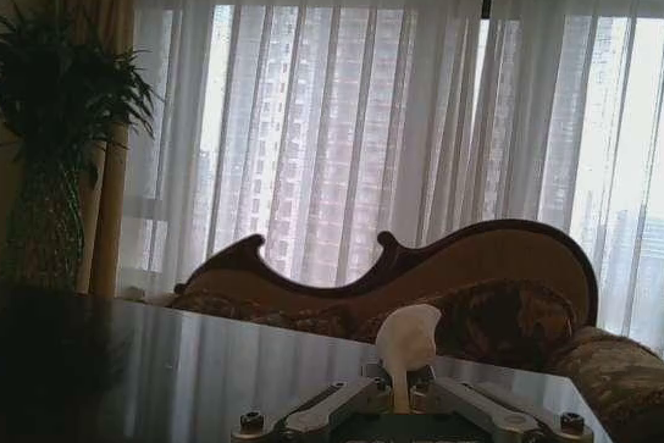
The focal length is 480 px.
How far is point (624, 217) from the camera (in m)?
2.293
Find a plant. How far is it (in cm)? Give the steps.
Location: (64, 90)
Edges: (69, 14), (69, 170)
Size in pixels = 170 - 14 = 156 px
Physical size ~ 64.1 cm
Distance = focal length * physical size / size in pixels = 480 * 64.1 / 156 = 197.2 cm
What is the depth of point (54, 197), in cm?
208.7
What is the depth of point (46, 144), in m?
2.028
